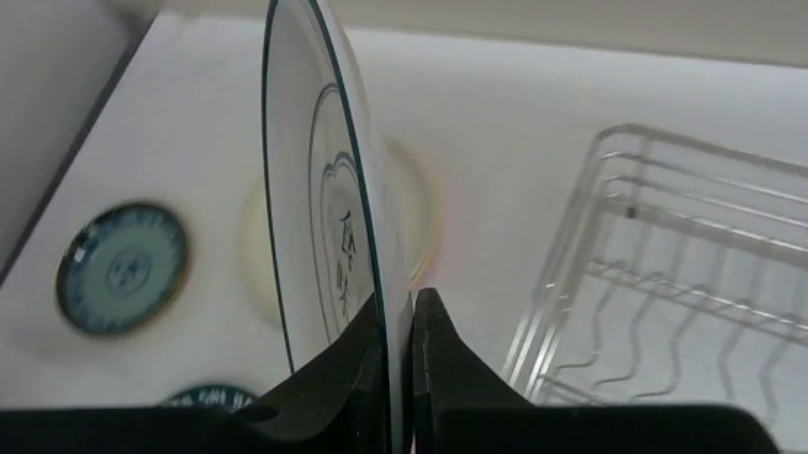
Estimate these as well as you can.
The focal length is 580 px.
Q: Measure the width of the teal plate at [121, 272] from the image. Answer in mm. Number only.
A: 148
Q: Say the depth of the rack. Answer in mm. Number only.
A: 476
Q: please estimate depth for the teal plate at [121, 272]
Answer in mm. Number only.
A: 606
